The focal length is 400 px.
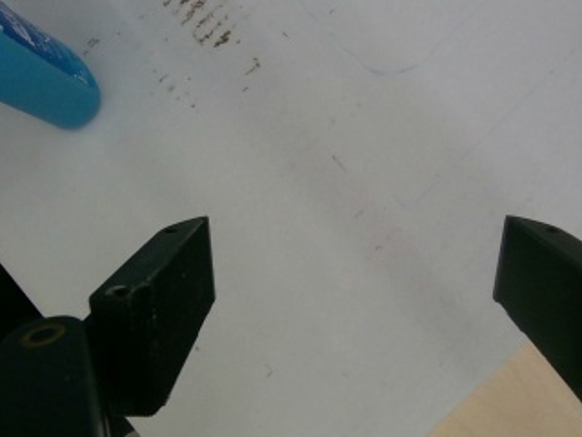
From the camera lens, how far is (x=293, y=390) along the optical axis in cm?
27.9

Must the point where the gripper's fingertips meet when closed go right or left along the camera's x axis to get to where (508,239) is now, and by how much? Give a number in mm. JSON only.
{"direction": "right", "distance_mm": 36}

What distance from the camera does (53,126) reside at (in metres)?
0.316

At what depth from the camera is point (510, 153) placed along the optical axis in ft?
0.893

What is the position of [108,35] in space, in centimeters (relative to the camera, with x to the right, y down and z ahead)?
(-14.2, -14.3, 31.6)

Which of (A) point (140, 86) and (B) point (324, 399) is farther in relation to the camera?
(A) point (140, 86)

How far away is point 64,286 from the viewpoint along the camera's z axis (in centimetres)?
30.5

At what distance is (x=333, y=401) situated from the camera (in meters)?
0.275

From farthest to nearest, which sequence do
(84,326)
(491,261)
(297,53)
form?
(297,53), (491,261), (84,326)

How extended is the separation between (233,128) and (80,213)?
0.433ft

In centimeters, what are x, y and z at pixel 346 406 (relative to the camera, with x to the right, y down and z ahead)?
(3.9, 13.1, 27.3)

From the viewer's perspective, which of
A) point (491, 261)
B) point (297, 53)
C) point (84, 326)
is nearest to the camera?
point (84, 326)

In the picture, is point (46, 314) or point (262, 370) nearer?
point (262, 370)

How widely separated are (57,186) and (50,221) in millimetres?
27

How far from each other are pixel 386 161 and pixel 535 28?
148 mm

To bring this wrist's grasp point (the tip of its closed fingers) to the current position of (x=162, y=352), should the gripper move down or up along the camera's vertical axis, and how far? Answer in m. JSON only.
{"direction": "down", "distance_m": 0.018}

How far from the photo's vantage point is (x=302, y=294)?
0.928ft

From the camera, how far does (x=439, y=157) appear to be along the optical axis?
0.912 feet

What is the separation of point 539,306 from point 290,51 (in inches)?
10.45

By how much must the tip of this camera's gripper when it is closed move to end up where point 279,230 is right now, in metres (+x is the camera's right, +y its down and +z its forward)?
(-0.024, 0.002, 0.177)

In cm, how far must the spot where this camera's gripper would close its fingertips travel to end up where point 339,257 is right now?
17.2

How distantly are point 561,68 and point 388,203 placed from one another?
16.0 centimetres

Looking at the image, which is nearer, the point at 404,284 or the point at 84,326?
the point at 84,326

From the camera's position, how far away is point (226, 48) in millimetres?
304

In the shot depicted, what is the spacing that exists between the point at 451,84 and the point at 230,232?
0.195m

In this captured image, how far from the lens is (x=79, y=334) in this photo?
6.6cm

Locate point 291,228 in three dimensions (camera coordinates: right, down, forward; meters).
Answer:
(0.001, 0.007, 0.287)
